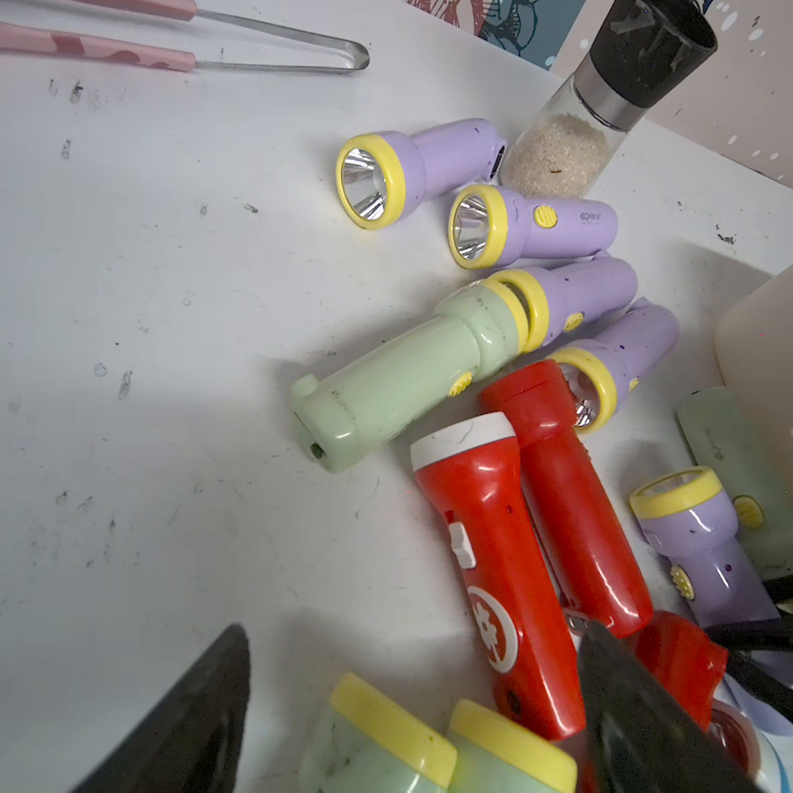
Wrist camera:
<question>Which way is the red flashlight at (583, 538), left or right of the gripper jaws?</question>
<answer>right</answer>
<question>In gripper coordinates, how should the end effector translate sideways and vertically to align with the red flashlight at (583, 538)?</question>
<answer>7.8 centimeters right, 6.0 centimeters down</answer>
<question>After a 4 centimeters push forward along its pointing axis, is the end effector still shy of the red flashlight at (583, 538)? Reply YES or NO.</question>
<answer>YES</answer>
